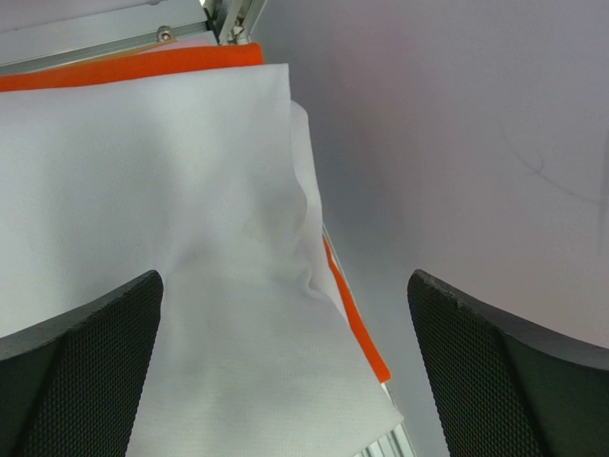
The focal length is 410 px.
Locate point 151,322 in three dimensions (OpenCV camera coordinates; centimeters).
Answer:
(-5.2, 3.2, 13.7)

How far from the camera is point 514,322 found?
0.317ft

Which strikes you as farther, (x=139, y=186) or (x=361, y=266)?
(x=361, y=266)

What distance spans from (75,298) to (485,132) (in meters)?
0.194

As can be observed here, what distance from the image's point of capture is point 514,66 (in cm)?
16.2

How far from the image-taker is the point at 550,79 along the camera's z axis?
0.498ft

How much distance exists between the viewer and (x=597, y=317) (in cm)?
16.8

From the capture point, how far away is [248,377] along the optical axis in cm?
17.4

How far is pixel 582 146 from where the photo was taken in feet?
0.494

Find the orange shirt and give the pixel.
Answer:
(79, 72)

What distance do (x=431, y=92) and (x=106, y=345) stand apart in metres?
0.177

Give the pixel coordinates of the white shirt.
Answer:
[127, 209]

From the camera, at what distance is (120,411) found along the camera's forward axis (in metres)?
0.111

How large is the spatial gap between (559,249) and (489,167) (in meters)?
0.045

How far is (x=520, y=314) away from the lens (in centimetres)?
20.0

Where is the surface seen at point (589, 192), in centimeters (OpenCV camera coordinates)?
(10.6, -1.4, 15.4)

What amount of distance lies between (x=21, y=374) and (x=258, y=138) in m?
0.149

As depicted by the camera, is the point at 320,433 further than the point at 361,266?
No

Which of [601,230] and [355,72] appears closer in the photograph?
[601,230]
